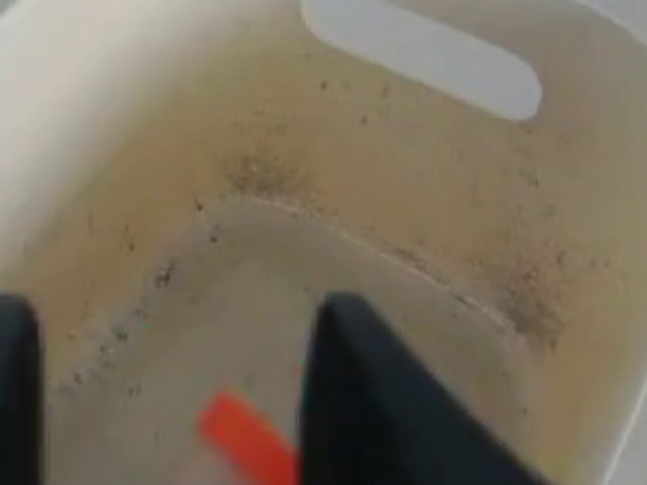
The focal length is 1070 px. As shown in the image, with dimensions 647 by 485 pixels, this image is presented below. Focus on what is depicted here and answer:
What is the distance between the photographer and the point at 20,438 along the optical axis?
3.37 inches

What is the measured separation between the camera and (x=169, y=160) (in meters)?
0.372

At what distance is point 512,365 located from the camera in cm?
36.5

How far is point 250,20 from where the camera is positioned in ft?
1.095

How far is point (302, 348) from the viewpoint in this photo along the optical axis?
0.344 ft

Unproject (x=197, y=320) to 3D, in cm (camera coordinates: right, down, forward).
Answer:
(-4.3, 2.7, 37.7)

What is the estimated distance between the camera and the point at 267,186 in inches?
15.75

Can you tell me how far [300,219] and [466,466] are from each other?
31.2 cm

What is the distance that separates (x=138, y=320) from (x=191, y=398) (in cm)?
3.4

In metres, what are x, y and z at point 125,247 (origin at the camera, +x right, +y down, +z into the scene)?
(-0.069, 0.002, 0.377)

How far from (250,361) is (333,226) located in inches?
2.34

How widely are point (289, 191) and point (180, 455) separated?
10.3cm

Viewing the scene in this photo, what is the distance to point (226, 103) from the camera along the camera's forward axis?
36.4 centimetres

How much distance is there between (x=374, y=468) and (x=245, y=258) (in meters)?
0.301

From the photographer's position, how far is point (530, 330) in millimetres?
364

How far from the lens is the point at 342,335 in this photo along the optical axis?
10.8 cm

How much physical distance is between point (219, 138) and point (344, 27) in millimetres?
93

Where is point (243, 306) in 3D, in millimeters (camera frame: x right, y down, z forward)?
(-28, 22, 379)
